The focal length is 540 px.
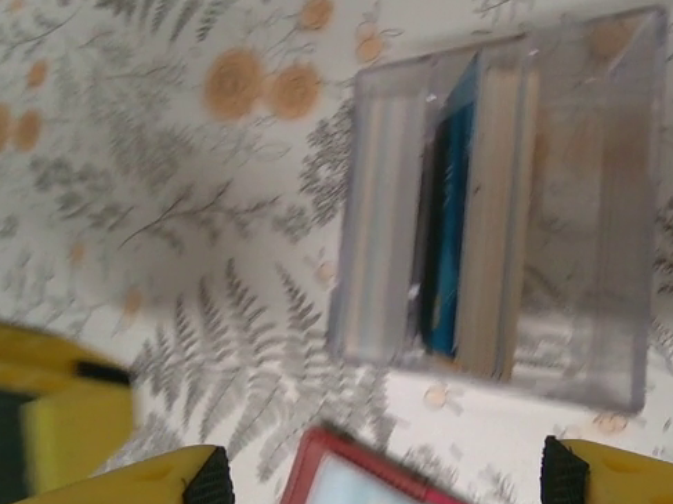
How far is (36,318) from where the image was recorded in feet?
1.136

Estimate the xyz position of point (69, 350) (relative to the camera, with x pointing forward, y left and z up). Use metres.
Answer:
(0.199, 0.095, -0.035)

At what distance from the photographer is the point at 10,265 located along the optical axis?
14.44 inches

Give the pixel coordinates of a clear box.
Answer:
[625, 207]

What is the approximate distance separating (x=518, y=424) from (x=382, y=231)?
9.1cm

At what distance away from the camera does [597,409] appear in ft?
0.590

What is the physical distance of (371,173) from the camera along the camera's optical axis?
0.172 meters

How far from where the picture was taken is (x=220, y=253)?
0.908 ft

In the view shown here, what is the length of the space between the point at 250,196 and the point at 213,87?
68mm

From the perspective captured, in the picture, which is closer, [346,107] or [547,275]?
[547,275]

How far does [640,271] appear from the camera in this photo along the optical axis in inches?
7.03

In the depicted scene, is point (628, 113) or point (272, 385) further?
point (272, 385)

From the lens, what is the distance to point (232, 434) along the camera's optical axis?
25.8cm

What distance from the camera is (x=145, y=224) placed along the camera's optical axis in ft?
1.006

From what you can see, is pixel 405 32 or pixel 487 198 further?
pixel 405 32

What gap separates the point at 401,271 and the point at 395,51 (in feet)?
0.399

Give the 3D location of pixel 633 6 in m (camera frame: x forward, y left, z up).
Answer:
(0.191, -0.109, 0.091)

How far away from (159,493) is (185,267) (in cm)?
22.2
